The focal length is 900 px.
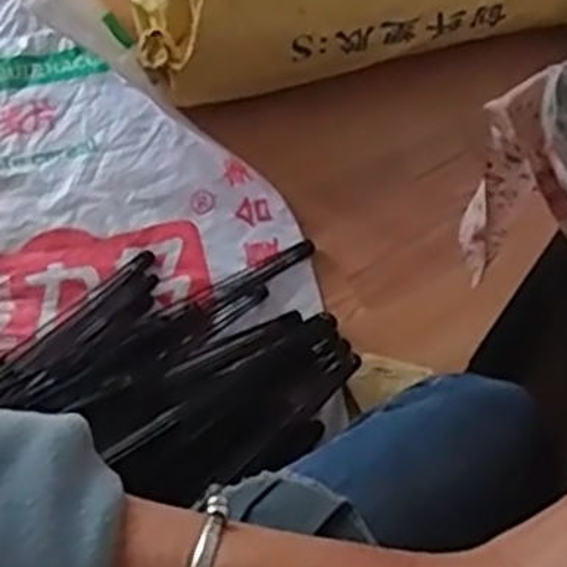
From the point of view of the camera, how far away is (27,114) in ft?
4.299

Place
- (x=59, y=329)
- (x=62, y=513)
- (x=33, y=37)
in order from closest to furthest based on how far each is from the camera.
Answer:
(x=62, y=513) → (x=59, y=329) → (x=33, y=37)

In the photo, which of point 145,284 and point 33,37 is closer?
point 145,284

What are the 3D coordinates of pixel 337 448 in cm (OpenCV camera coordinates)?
(3.2, 9.6, 52.5)

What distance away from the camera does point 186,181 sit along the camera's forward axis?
4.143 feet

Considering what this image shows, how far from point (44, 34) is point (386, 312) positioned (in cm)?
66.8

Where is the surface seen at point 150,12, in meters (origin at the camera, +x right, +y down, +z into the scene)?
(-0.172, -0.353, 1.173)

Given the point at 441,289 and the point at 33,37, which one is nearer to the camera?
the point at 441,289

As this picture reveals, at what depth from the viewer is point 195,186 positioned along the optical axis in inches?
49.64

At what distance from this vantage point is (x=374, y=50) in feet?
4.116

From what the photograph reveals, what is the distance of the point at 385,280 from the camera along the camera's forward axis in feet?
3.956

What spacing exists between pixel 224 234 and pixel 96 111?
0.922ft

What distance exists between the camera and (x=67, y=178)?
49.26 inches

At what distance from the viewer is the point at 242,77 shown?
122.0cm

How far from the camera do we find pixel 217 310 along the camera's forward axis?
1153mm

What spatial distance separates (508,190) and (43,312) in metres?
0.819

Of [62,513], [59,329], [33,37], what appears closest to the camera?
[62,513]

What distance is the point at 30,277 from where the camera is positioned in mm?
1182

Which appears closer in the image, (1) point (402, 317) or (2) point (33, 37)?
(1) point (402, 317)

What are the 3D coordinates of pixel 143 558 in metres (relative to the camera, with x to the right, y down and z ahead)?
(-0.037, 0.073, 0.240)

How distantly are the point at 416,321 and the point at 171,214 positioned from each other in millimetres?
365

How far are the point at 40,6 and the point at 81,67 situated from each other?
18.2cm

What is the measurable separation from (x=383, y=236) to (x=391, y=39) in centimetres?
28.0
